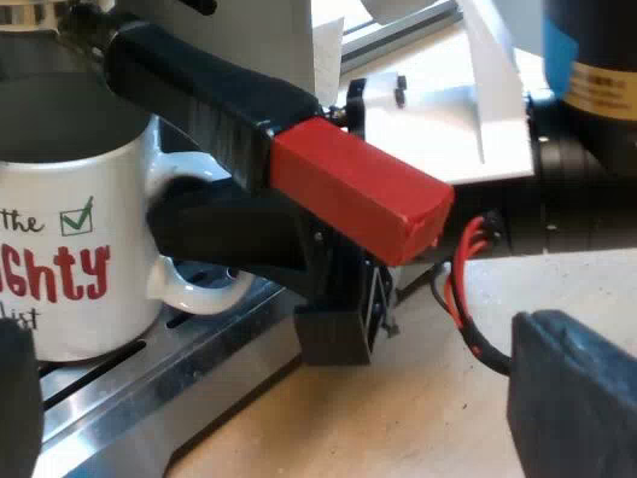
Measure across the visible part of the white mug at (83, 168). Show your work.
Actual span ≈ 11.8 cm
Edge pixels: (59, 74), (128, 341)
Apparent span = √((128 − 59)² + (341 − 74)²) = 276 px
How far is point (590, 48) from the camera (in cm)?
22.0
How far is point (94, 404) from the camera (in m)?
0.29
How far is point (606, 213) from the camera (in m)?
0.24
